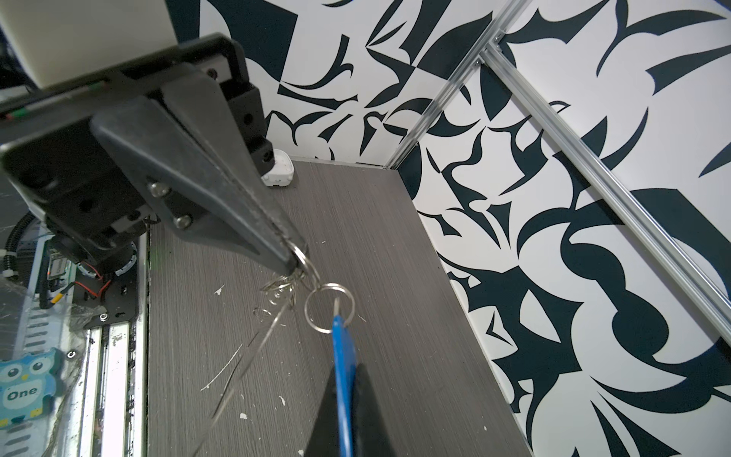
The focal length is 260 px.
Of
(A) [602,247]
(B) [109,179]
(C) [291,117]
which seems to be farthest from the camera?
(C) [291,117]

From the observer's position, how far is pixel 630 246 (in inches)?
18.74

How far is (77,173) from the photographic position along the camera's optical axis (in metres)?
0.090

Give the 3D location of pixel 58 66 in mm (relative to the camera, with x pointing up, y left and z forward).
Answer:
(54, 101, 89)

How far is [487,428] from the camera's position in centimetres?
57.4

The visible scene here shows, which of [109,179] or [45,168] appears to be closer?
[45,168]

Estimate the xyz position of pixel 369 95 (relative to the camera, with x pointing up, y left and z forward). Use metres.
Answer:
(0.351, -0.055, 0.702)

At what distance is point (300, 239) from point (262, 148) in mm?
83

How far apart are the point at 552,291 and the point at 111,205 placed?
0.748 meters

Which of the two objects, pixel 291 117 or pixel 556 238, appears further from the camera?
pixel 291 117

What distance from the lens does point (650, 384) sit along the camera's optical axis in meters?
0.463

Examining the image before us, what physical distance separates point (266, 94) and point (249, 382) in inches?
22.43

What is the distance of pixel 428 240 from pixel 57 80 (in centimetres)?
81.2

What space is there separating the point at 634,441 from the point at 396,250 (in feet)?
1.864

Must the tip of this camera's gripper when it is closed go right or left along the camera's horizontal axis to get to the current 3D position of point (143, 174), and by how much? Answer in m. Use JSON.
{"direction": "left", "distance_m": 0.074}

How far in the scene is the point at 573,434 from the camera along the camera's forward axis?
0.554 metres

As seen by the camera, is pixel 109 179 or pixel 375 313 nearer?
pixel 109 179

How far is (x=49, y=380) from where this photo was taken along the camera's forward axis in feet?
0.994

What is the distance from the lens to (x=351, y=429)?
2.54 inches

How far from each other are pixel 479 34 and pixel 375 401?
849 mm

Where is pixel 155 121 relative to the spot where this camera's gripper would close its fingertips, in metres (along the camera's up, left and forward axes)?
(0.087, 0.067, -0.005)

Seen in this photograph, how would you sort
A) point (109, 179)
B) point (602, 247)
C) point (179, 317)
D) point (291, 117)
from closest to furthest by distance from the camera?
1. point (109, 179)
2. point (179, 317)
3. point (602, 247)
4. point (291, 117)

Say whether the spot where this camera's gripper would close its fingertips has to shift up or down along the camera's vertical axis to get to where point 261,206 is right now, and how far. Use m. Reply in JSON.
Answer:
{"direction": "up", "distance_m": 0.059}

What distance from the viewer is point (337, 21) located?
52.9 cm

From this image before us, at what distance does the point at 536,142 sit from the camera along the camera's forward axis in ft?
1.939

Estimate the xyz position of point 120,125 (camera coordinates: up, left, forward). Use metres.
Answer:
(0.033, 0.076, 0.085)

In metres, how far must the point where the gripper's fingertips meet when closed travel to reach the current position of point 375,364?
0.478
